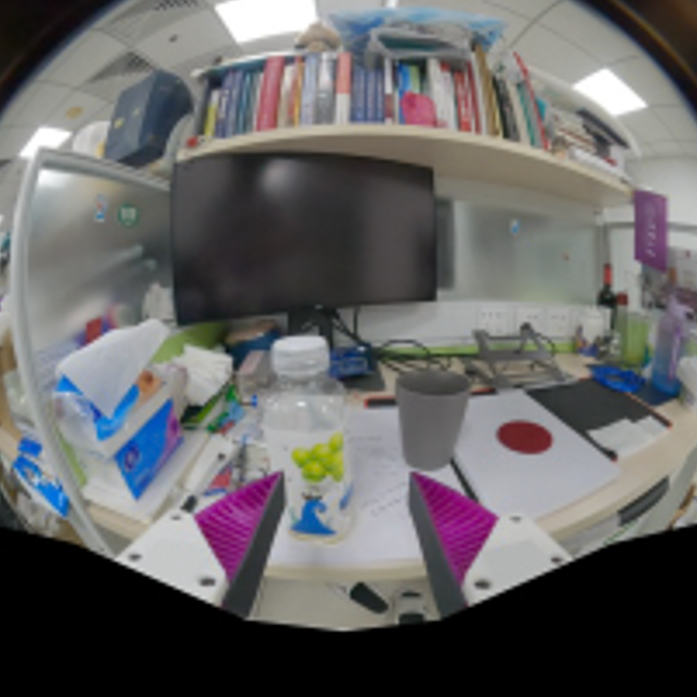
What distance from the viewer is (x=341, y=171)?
1.671 ft

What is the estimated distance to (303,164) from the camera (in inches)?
19.07

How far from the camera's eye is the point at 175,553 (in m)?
0.064

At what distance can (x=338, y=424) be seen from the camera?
8.00 inches

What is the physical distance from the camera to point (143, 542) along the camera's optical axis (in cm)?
6.4

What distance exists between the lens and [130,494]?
24.9 cm

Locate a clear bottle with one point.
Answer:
[303, 421]

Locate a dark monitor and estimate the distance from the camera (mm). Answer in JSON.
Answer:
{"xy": [299, 237], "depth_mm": 523}

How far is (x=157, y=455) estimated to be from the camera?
0.959 ft

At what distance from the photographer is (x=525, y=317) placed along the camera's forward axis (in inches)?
26.21

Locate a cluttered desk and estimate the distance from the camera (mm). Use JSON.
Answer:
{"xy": [546, 455], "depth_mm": 301}

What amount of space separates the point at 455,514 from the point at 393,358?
57.6 cm

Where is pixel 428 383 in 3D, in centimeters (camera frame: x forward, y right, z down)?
(34.4, 9.3, 4.0)

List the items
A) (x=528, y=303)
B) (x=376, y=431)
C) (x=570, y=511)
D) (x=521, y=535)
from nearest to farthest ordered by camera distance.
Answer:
(x=521, y=535), (x=570, y=511), (x=376, y=431), (x=528, y=303)

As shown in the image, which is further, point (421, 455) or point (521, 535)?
point (421, 455)

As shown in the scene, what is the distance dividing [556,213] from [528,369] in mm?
458

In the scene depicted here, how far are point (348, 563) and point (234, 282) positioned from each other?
1.542 feet

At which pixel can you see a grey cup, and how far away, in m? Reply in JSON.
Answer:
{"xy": [431, 414], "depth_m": 0.289}

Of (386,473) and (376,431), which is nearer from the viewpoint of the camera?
(386,473)

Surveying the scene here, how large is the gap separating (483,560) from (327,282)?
1.762ft

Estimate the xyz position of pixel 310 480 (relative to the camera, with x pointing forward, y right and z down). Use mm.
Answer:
(204, -27, 95)
